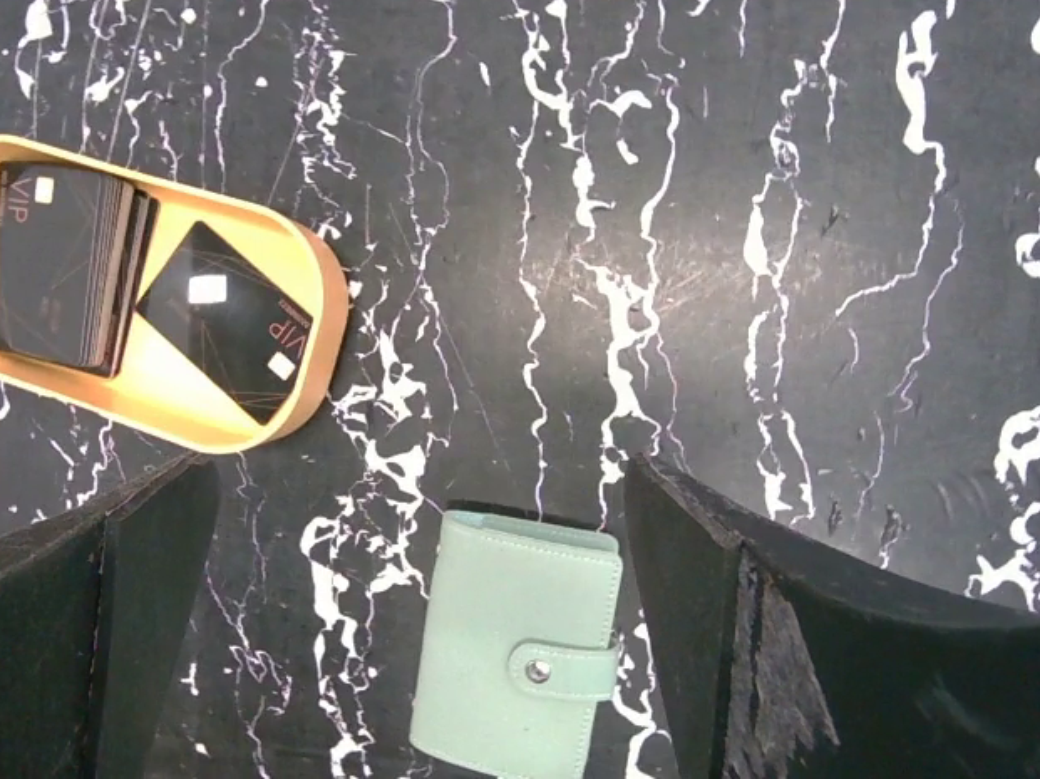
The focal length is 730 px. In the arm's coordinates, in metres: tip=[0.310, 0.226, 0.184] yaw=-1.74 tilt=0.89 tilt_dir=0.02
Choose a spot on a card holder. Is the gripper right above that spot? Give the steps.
Card holder: pixel (520, 654)
Going straight down, the gripper lands at: (520, 421)
Gap right in the image ≈ 0.002 m
Gap up in the image ≈ -0.093 m
Image right, in the arm's axes = (cos(yaw), sin(yaw)) = (cos(-1.74), sin(-1.74)) = (-0.168, -0.986)
Image up, in the arm's axes = (-sin(yaw), cos(yaw)) = (0.986, -0.168)
Move = gap right * image right + gap up * image up = 0.002 * (-0.168, -0.986) + (-0.093) * (0.986, -0.168) = (-0.092, 0.014) m
Target = tip + move = (0.310, 0.226) + (-0.092, 0.014) = (0.218, 0.240) m
Length of the move = sqrt((-0.092)^2 + 0.014^2) = 0.093 m
Lined up (within 0.02 m)? 0.093 >= 0.02, so no
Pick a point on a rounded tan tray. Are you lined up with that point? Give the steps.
Rounded tan tray: pixel (159, 397)
Going straight down, the gripper lands at: (520, 421)
Gap right in the image ≈ -0.167 m
Gap up in the image ≈ 0.010 m
Image right, in the arm's axes = (cos(yaw), sin(yaw)) = (cos(-1.74), sin(-1.74)) = (-0.168, -0.986)
Image up, in the arm's axes = (-sin(yaw), cos(yaw)) = (0.986, -0.168)
Move = gap right * image right + gap up * image up = -0.167 * (-0.168, -0.986) + 0.010 * (0.986, -0.168) = (0.038, 0.163) m
Target = tip + move = (0.310, 0.226) + (0.038, 0.163) = (0.348, 0.389) m
Length of the move = sqrt(0.038^2 + 0.163^2) = 0.167 m
Lined up (within 0.02 m)? 0.167 >= 0.02, so no
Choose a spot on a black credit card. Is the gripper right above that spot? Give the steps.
Black credit card: pixel (215, 305)
Going straight down, the gripper lands at: (520, 421)
Gap right in the image ≈ -0.138 m
Gap up in the image ≈ 0.053 m
Image right, in the arm's axes = (cos(yaw), sin(yaw)) = (cos(-1.74), sin(-1.74)) = (-0.168, -0.986)
Image up, in the arm's axes = (-sin(yaw), cos(yaw)) = (0.986, -0.168)
Move = gap right * image right + gap up * image up = -0.138 * (-0.168, -0.986) + 0.053 * (0.986, -0.168) = (0.075, 0.127) m
Target = tip + move = (0.310, 0.226) + (0.075, 0.127) = (0.385, 0.353) m
Length of the move = sqrt(0.075^2 + 0.127^2) = 0.147 m
Lined up (within 0.02 m)? 0.147 >= 0.02, so no
